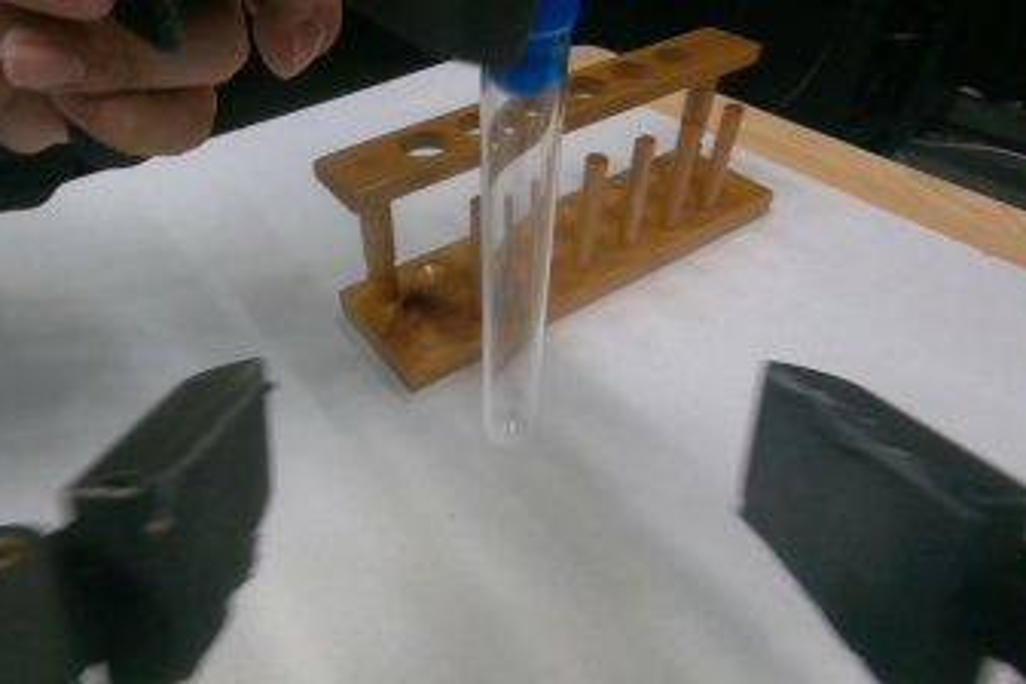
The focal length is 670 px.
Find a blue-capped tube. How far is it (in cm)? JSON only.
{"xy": [520, 99], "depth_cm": 10.6}
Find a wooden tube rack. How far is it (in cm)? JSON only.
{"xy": [661, 206], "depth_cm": 34.3}
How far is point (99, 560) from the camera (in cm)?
6.7
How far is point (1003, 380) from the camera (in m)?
0.282
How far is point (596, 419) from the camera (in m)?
0.278
